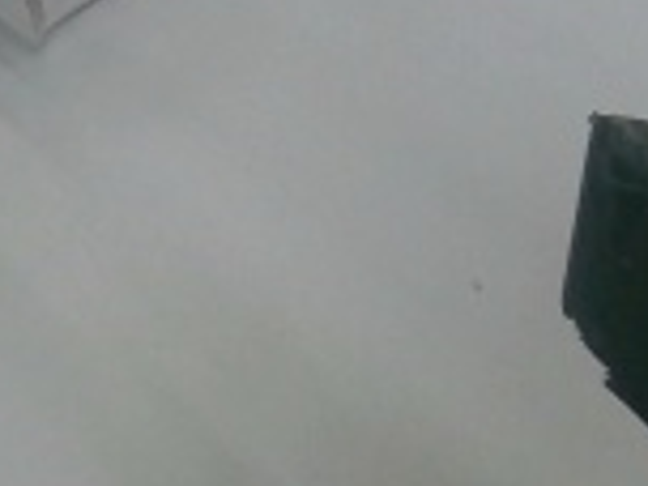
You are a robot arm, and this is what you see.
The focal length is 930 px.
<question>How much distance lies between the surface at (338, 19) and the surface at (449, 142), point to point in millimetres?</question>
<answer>about 50 mm</answer>
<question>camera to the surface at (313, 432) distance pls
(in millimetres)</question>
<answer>about 183 mm</answer>
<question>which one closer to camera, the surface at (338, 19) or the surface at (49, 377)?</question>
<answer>the surface at (49, 377)</answer>
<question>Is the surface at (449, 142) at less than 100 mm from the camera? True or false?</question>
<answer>false</answer>
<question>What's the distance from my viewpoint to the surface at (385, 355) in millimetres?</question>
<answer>about 194 mm</answer>
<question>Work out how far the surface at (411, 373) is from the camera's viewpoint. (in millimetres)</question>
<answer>about 192 mm</answer>
